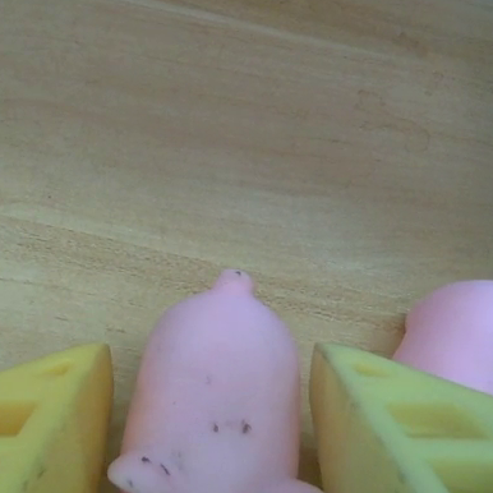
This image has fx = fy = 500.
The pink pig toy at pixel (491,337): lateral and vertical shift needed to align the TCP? right 50 mm, up 8 mm
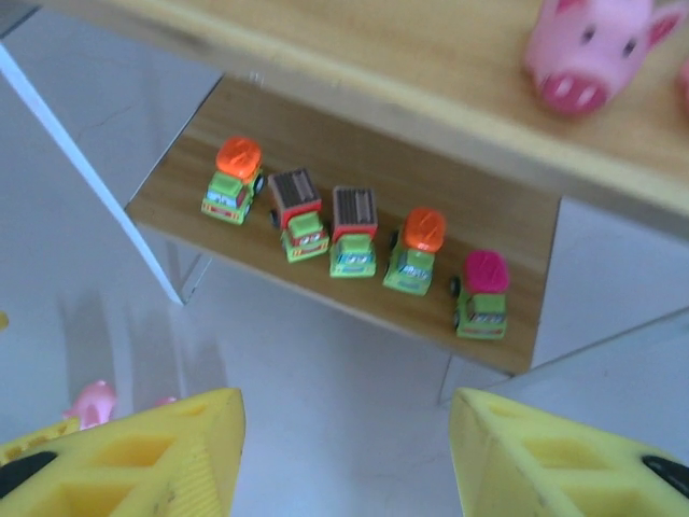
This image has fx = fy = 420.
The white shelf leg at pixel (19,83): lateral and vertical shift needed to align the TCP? left 138 mm, up 59 mm
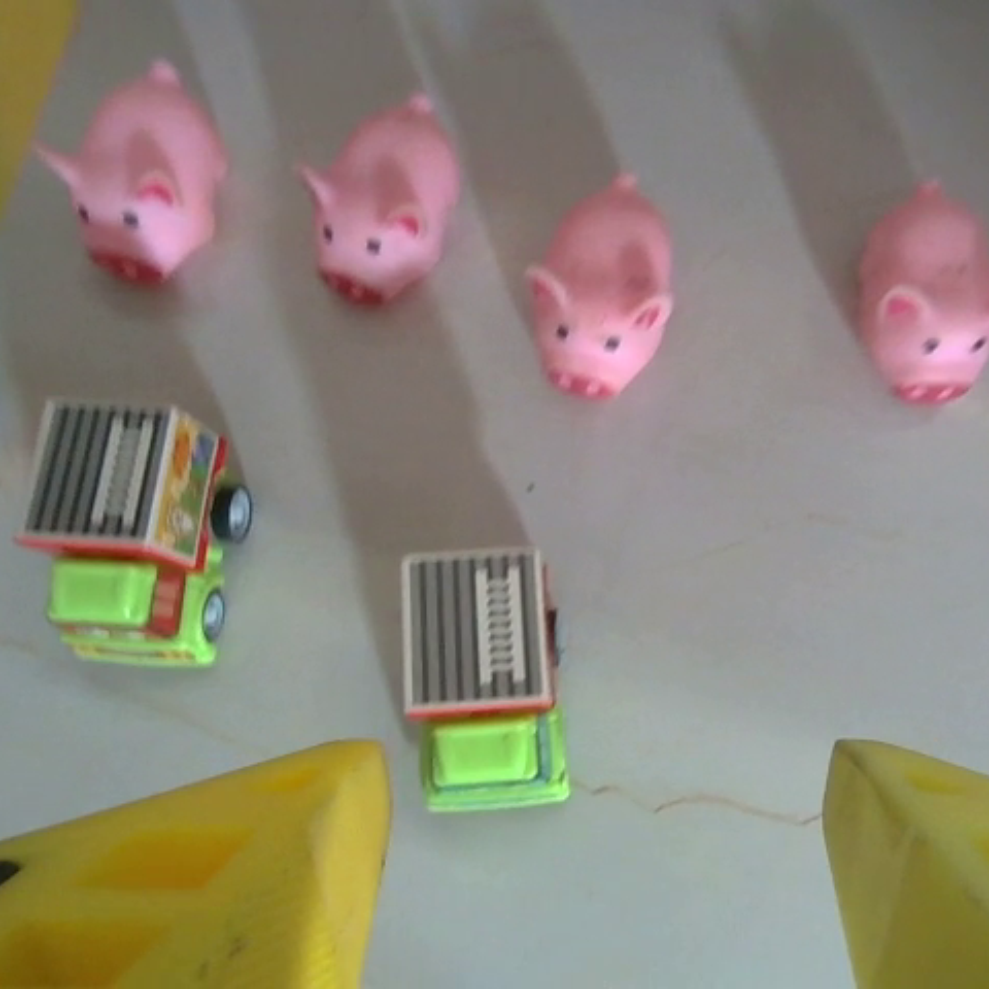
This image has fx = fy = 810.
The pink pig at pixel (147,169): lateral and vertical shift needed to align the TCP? left 107 mm, up 56 mm
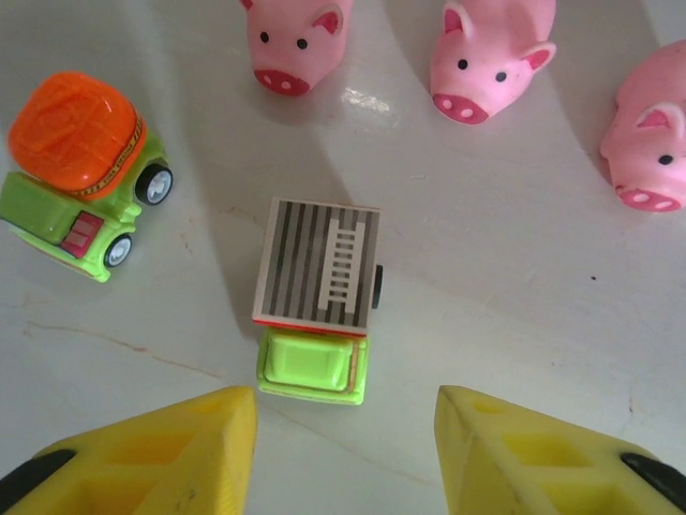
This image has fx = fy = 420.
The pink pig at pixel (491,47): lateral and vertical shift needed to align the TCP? right 39 mm, up 72 mm
